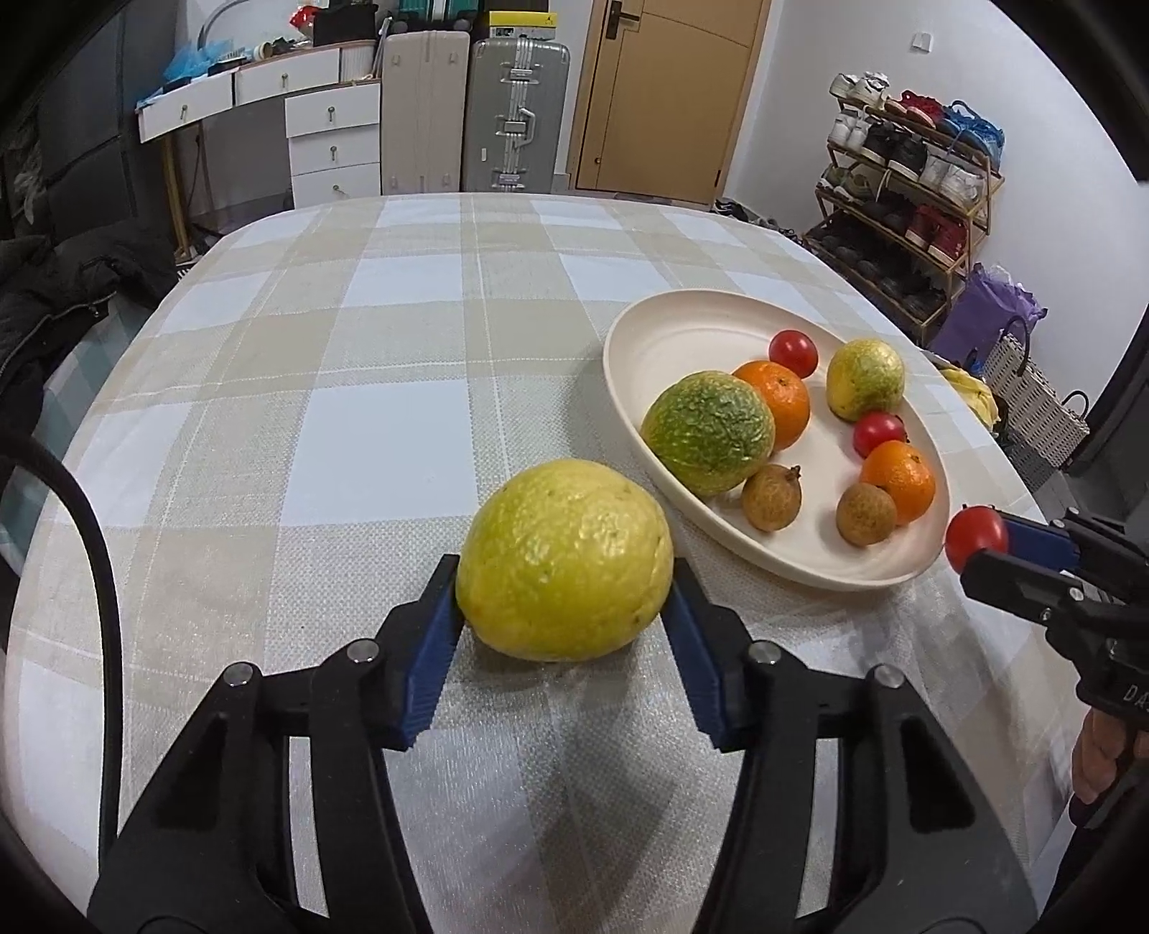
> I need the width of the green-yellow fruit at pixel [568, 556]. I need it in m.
~0.059 meters
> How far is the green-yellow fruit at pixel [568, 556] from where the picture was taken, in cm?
~10.8 centimeters
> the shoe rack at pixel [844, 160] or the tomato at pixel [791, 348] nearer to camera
The tomato
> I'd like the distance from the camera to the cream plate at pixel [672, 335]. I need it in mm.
~282 millimeters
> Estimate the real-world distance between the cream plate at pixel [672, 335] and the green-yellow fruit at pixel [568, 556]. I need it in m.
~0.215 meters
